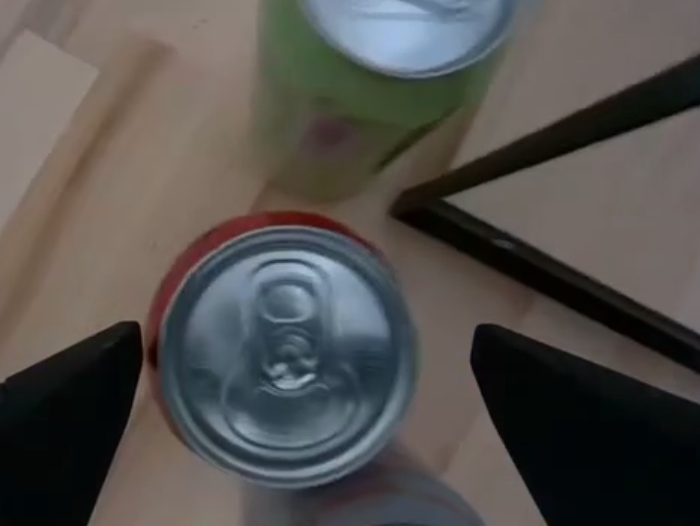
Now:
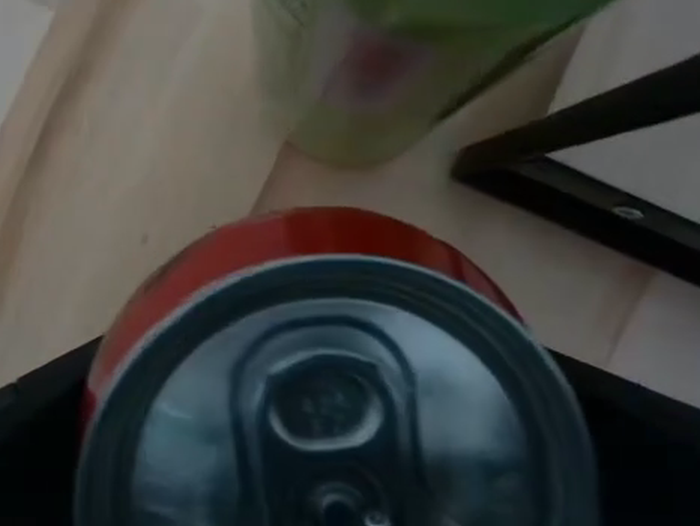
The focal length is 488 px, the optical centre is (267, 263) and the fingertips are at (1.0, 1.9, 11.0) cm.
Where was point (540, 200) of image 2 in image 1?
[451, 234]
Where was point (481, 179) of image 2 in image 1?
[410, 217]
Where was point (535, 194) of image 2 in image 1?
[448, 230]
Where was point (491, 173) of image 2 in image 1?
[416, 212]
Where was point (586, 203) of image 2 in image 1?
[475, 236]
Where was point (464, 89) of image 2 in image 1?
[385, 155]
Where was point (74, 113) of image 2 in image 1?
[109, 146]
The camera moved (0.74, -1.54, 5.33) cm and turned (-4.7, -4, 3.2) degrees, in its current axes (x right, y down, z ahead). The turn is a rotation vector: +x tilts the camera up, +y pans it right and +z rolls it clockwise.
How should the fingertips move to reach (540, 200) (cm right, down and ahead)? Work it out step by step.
In image 1: (451, 234)
Lens distortion: small
With the camera's turn undone = (451, 234) rotated by (4.7, 4, -3.2) degrees = (490, 180)
Disparity in x = 490 - 540 = -50 px
Pixels from centre = 490 - 267 = 223 px
Depth = (focal length * move right - pixels from centre * move ahead) / disparity = (488 * 0.74 - 223 * 5.33) / (-50) = (361.12 - 1188.59) / (-50) = -827.47 / (-50) = 16.5 cm
Right of the camera = (x - centre x) * depth / focal length = (540 - 267) * 16.5 / 488 = 9.2 cm
Down from the camera = (y - centre y) * depth / focal length = (200 - 263) * 16.5 / 488 = -2.1 cm
Offset = (right, down, depth) - fingertips = (9.2, -2.1, 16.5) - (1.0, 1.9, 11.0) = (8.2, -4.0, 5.5) cm
Between the fingers? no
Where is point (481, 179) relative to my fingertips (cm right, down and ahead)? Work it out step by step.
In image 1: (410, 217)
Lens distortion: small
With the camera's turn undone = (410, 217) rotated by (4.7, 4, -3.2) degrees = (446, 165)
Disparity in x = 446 - 481 = -35 px
Pixels from centre = 446 - 267 = 179 px
Depth = (focal length * move right - pixels from centre * move ahead) / disparity = (488 * 0.74 - 179 * 5.33) / (-35) = (361.12 - 954.07) / (-35) = -592.95 / (-35) = 16.9 cm
Right of the camera = (x - centre x) * depth / focal length = (481 - 267) * 16.9 / 488 = 7.4 cm
Down from the camera = (y - centre y) * depth / focal length = (179 - 263) * 16.9 / 488 = -2.9 cm
Offset = (right, down, depth) - fingertips = (7.4, -2.9, 16.9) - (1.0, 1.9, 11.0) = (6.4, -4.8, 5.9) cm
Between the fingers? no
